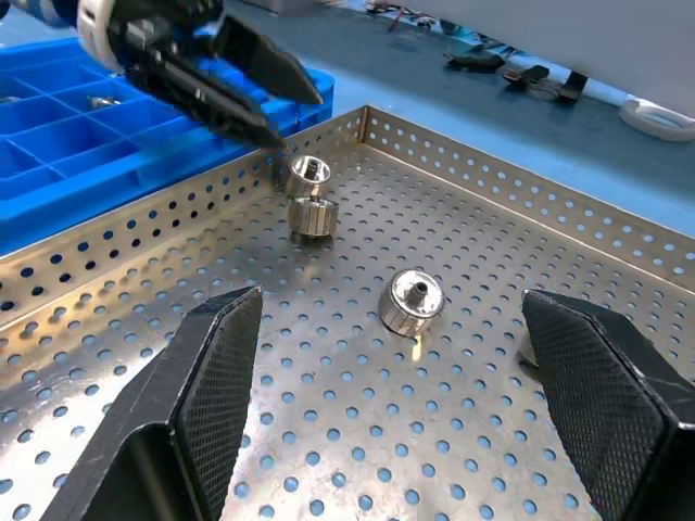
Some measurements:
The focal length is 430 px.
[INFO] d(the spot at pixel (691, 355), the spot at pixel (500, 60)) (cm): 56.1
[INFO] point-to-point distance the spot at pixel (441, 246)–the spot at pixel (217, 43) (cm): 20.2
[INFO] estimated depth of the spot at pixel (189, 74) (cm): 21.3
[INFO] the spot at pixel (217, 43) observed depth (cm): 25.7
